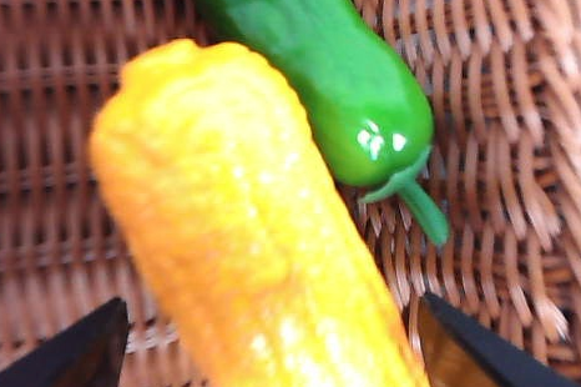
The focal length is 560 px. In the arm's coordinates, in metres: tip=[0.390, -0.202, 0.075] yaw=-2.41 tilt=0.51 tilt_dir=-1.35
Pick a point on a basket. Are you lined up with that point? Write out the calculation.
Basket: pixel (29, 122)
Going straight down, the gripper lands at: (279, 310)
Error right in the picture: about -0.057 m
Error up in the picture: about 0.046 m
Picture right, in the arm's axes = (cos(yaw), sin(yaw)) = (cos(-2.41), sin(-2.41)) = (-0.744, -0.668)
Picture up, in the arm's axes = (-sin(yaw), cos(yaw)) = (0.668, -0.744)
Move = error right * picture right + error up * picture up = -0.057 * (-0.744, -0.668) + 0.046 * (0.668, -0.744) = (0.073, 0.004) m
New position = tip + move = (0.390, -0.202) + (0.073, 0.004) = (0.463, -0.198) m
Distance to move = sqrt(0.073^2 + 0.004^2) = 0.073 m
Lined up (within 0.02 m)? 0.073 >= 0.02, so no
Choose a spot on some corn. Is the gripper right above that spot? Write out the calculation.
Corn: pixel (254, 286)
Going straight down, the gripper lands at: (279, 310)
Error right in the picture: about -0.007 m
Error up in the picture: about 0.007 m
Picture right, in the arm's axes = (cos(yaw), sin(yaw)) = (cos(-2.41), sin(-2.41)) = (-0.744, -0.668)
Picture up, in the arm's axes = (-sin(yaw), cos(yaw)) = (0.668, -0.744)
Move = error right * picture right + error up * picture up = -0.007 * (-0.744, -0.668) + 0.007 * (0.668, -0.744) = (0.010, -0.001) m
New position = tip + move = (0.390, -0.202) + (0.010, -0.001) = (0.400, -0.203) m
Distance to move = sqrt(0.010^2 + (-0.001)^2) = 0.010 m
Lined up (within 0.02 m)? 0.010 < 0.02, so yes
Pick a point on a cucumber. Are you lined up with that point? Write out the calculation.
Cucumber: pixel (291, 11)
Going straight down, the gripper lands at: (279, 310)
Error right in the picture: about 0.005 m
Error up in the picture: about 0.070 m
Picture right, in the arm's axes = (cos(yaw), sin(yaw)) = (cos(-2.41), sin(-2.41)) = (-0.744, -0.668)
Picture up, in the arm's axes = (-sin(yaw), cos(yaw)) = (0.668, -0.744)
Move = error right * picture right + error up * picture up = 0.005 * (-0.744, -0.668) + 0.070 * (0.668, -0.744) = (0.043, -0.055) m
New position = tip + move = (0.390, -0.202) + (0.043, -0.055) = (0.433, -0.257) m
Distance to move = sqrt(0.043^2 + (-0.055)^2) = 0.070 m
Lined up (within 0.02 m)? 0.070 >= 0.02, so no
